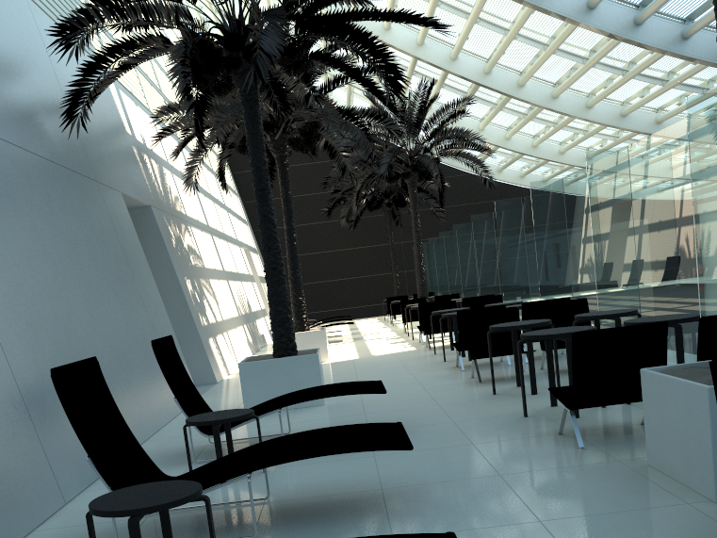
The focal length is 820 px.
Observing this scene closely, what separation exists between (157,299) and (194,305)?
2823 mm

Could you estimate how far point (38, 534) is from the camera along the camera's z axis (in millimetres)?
5349

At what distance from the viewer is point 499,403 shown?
8.58 m

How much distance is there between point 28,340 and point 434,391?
5066mm

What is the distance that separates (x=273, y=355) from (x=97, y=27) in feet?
14.1

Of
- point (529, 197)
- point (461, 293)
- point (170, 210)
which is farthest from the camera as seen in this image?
point (461, 293)

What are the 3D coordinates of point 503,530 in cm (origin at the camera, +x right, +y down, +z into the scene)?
(79, 141, 432)

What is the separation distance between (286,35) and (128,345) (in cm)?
416

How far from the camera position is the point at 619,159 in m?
10.2

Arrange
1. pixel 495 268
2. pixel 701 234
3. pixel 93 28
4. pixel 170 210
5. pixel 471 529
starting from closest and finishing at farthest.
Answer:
pixel 471 529 → pixel 701 234 → pixel 93 28 → pixel 170 210 → pixel 495 268

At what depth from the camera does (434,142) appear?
2452 cm

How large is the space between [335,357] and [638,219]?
8.21 metres

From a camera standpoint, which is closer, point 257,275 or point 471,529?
point 471,529

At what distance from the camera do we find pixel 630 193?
10151mm

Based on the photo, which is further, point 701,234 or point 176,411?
point 176,411

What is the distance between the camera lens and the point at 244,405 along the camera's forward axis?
10.00 meters

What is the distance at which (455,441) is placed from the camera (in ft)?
22.6

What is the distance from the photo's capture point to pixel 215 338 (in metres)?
15.9

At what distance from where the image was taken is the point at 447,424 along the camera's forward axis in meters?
7.73

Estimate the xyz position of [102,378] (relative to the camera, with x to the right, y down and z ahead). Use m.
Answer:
(-1.75, 0.74, 5.53)

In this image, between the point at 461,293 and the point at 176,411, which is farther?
the point at 461,293

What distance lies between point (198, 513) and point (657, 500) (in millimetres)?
2956

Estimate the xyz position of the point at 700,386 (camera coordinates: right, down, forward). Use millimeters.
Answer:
(1870, 646, 4494)
